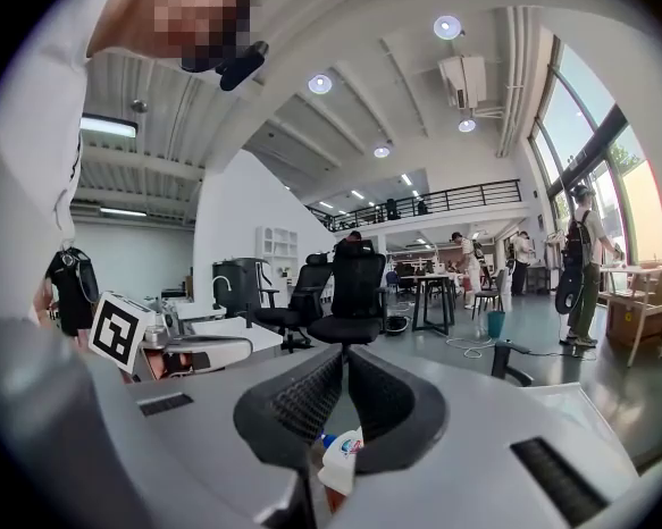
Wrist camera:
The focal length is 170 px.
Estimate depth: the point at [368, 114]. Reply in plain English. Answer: Close to 4.71 meters.
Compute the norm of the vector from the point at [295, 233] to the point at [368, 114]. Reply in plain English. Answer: It's about 4.96 meters.
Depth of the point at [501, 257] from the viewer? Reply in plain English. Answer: 4.83 meters.
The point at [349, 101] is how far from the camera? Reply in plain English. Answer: 4.29 meters or so.
